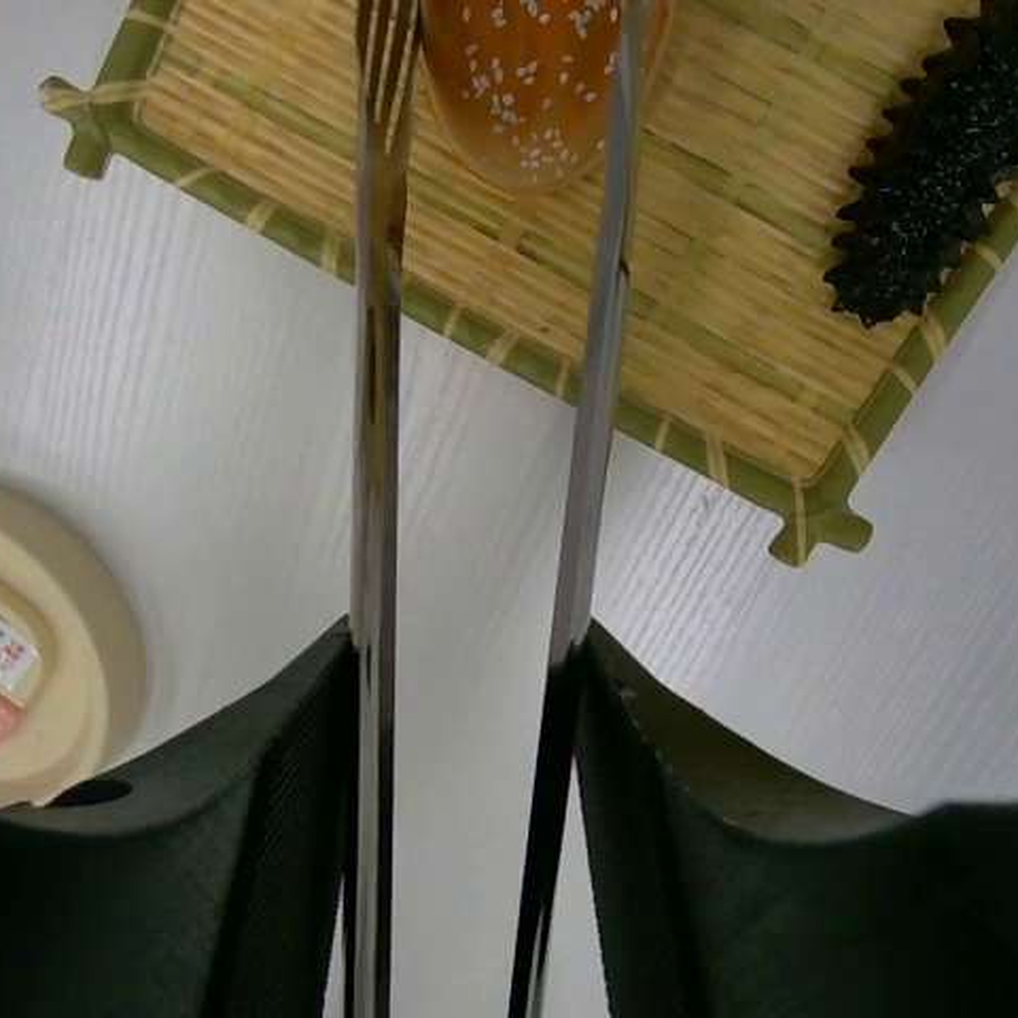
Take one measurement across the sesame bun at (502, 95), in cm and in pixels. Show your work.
Physical size ≈ 3.6 cm
Edge pixels: (429, 95), (609, 95)
Size in the image = 609 - 429 = 180 px
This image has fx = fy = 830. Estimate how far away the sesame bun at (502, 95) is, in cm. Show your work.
Depth = focal length × physical size / size in the image = 830 × 3.6 / 180 = 16.6 cm
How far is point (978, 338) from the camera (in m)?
0.20
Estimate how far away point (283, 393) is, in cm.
23.7
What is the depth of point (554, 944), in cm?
28.1
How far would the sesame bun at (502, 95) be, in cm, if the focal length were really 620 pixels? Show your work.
Depth = focal length × physical size / size in the image = 620 × 3.6 / 180 = 12.4 cm
